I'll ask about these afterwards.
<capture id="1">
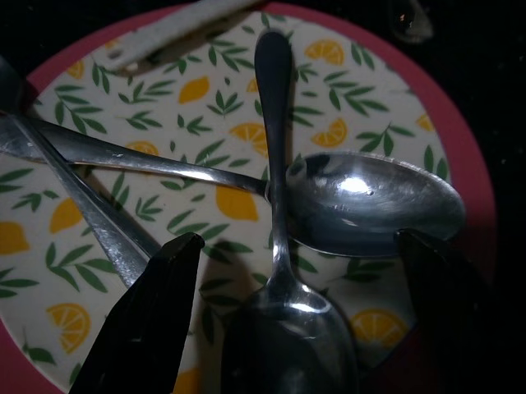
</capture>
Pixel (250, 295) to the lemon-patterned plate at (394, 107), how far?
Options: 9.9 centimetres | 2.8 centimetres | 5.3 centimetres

9.9 centimetres

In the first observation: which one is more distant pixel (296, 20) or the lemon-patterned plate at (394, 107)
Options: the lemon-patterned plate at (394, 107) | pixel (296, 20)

pixel (296, 20)

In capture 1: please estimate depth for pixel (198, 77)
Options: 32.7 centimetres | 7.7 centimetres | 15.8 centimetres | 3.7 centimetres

15.8 centimetres

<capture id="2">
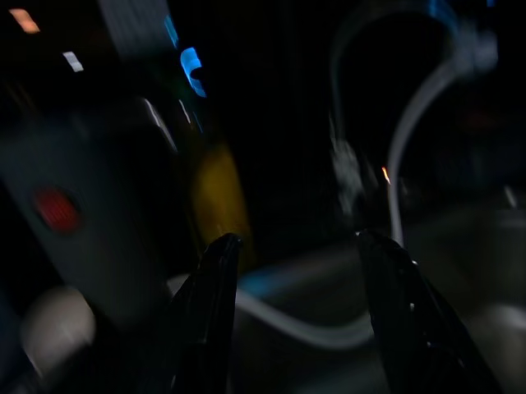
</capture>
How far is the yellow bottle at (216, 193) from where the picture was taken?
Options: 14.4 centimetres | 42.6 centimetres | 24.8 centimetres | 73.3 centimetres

42.6 centimetres

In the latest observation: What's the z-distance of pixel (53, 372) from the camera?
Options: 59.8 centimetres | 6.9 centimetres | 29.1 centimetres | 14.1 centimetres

29.1 centimetres

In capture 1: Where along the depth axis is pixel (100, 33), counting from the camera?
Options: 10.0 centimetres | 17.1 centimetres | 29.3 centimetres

17.1 centimetres

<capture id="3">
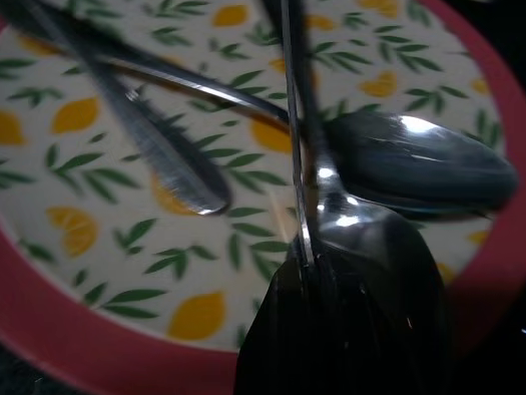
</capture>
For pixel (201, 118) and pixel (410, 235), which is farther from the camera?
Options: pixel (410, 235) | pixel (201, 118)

pixel (201, 118)

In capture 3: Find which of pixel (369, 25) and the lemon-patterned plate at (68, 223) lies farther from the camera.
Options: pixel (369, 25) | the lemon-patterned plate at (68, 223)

pixel (369, 25)

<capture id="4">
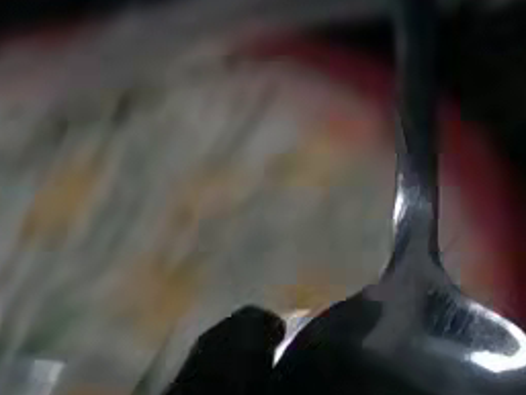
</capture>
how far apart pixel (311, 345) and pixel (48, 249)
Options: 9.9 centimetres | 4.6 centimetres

9.9 centimetres

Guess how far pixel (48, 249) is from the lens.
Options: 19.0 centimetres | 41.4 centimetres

19.0 centimetres

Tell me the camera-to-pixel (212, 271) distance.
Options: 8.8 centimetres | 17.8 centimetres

17.8 centimetres

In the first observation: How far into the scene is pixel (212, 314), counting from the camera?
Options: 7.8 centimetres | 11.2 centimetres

11.2 centimetres

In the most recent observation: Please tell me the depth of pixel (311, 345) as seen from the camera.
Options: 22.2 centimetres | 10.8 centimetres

10.8 centimetres

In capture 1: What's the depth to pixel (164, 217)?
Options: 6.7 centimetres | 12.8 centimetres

12.8 centimetres

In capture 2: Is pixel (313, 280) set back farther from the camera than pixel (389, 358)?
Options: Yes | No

Yes

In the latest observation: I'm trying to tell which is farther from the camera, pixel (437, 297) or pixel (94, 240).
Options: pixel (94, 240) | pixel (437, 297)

pixel (94, 240)

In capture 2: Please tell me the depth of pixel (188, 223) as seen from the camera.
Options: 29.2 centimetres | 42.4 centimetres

42.4 centimetres

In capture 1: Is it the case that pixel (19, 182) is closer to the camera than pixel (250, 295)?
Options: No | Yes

No

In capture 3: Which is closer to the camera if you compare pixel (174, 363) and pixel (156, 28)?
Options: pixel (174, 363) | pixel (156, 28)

pixel (174, 363)

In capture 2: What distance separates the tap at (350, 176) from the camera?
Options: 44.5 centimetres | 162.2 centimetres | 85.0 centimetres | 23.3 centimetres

44.5 centimetres

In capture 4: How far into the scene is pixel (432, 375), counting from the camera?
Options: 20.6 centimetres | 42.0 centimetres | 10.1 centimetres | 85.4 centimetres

10.1 centimetres

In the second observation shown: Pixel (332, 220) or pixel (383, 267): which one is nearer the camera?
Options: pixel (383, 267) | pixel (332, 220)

pixel (383, 267)

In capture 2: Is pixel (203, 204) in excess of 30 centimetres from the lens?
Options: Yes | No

Yes

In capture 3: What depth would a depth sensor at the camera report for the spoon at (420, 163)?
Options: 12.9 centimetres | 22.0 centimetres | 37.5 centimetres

12.9 centimetres

